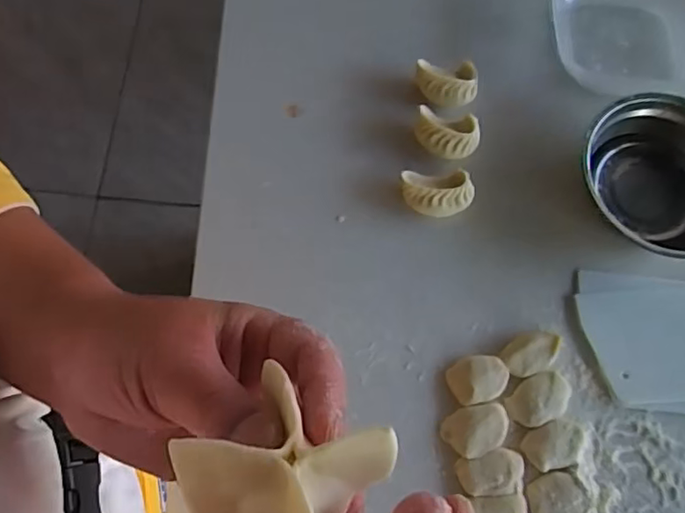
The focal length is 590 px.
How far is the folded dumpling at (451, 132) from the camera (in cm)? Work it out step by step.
Edge pixels: (414, 132), (480, 132)
Actual size ≈ 6.7 cm
Size in the image = 480 - 414 = 66 px
Depth = focal length * actual size / size in the image = 590 * 6.7 / 66 = 59.9 cm
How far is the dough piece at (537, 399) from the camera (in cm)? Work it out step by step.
Edge pixels: (507, 413), (570, 385)
Actual size ≈ 6.2 cm
Size in the image = sqrt((570 - 507)^2 + (413 - 385)^2) = 69 px
Depth = focal length * actual size / size in the image = 590 * 6.2 / 69 = 53.0 cm
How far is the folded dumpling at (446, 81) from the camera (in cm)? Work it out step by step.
Edge pixels: (415, 81), (478, 81)
Actual size ≈ 6.5 cm
Size in the image = 478 - 415 = 63 px
Depth = focal length * actual size / size in the image = 590 * 6.5 / 63 = 60.9 cm
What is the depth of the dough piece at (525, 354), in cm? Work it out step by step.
Edge pixels: (498, 354), (558, 354)
Actual size ≈ 5.4 cm
Size in the image = 558 - 498 = 60 px
Depth = focal length * actual size / size in the image = 590 * 5.4 / 60 = 53.1 cm
